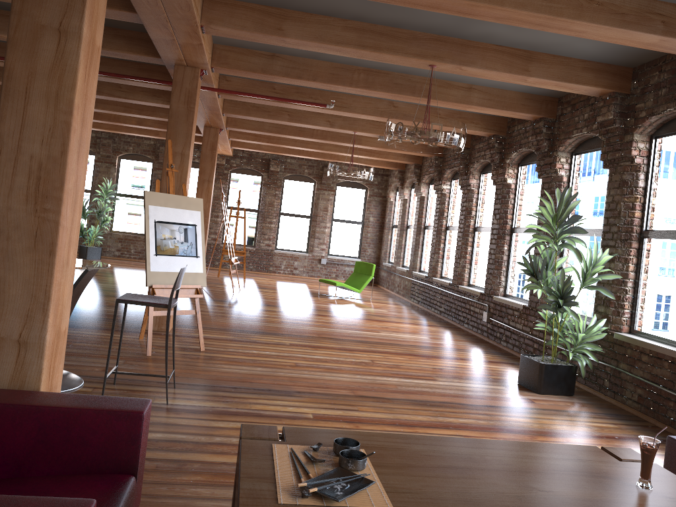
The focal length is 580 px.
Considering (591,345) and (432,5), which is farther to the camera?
(591,345)

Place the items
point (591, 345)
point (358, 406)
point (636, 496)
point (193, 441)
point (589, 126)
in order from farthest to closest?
point (589, 126) > point (591, 345) > point (358, 406) > point (193, 441) > point (636, 496)

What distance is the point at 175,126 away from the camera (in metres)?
6.75

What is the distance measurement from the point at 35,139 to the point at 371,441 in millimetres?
1838

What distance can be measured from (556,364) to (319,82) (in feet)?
13.5

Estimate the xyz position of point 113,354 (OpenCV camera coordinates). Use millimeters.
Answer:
(-2094, 1193, 5465)

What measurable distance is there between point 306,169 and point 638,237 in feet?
36.6

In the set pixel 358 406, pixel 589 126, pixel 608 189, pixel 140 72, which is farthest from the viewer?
pixel 140 72

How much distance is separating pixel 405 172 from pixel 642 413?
990 centimetres

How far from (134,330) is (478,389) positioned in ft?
12.6

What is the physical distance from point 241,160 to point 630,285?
11.7 metres

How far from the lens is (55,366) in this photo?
2569mm

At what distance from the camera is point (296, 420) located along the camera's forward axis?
165 inches

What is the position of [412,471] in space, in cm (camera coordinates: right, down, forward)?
(27, 87, 208)

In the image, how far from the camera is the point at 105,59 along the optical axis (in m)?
8.03

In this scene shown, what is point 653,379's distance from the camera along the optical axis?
17.3 ft

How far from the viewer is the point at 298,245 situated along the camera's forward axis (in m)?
16.4

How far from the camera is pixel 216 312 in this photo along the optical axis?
8.57m

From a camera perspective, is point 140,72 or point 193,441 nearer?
point 193,441

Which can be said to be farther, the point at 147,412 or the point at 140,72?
the point at 140,72

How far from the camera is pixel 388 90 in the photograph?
712cm

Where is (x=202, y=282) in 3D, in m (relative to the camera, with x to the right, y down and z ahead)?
(-1.41, 0.59, 6.12)

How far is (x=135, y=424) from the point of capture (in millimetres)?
2244
